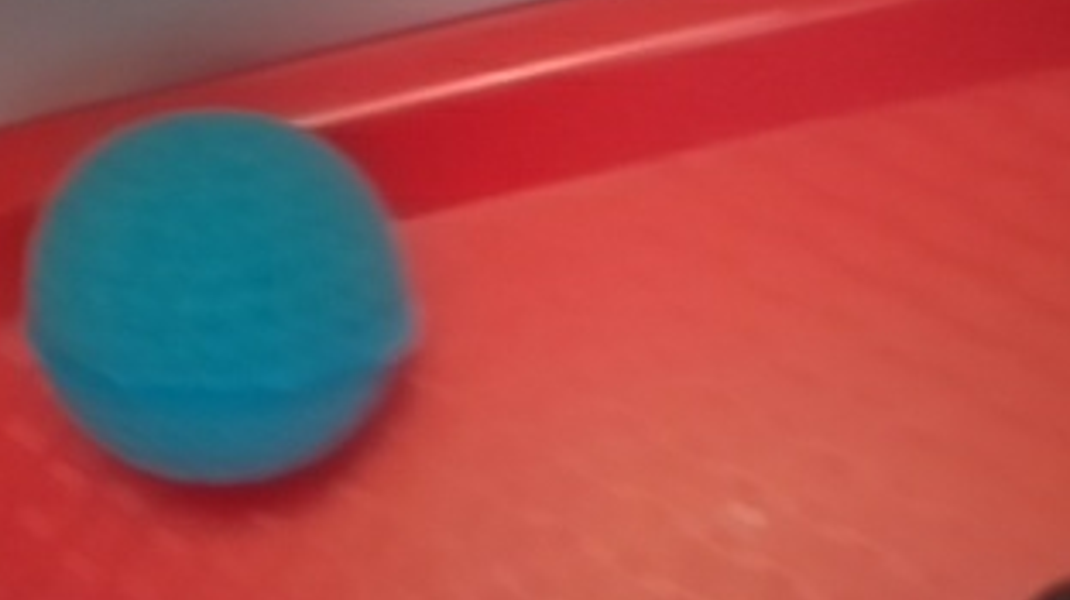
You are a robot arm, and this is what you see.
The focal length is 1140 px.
> How far are the red tray near column 855, row 317 and the small teal crocheted ball near column 221, row 317 from each other?
8.2 centimetres.
> Figure out whether the red tray or the small teal crocheted ball is nearer the camera.
The small teal crocheted ball.
> Could you tell me whether the small teal crocheted ball would fit into a gap 2 centimetres wide?
No.
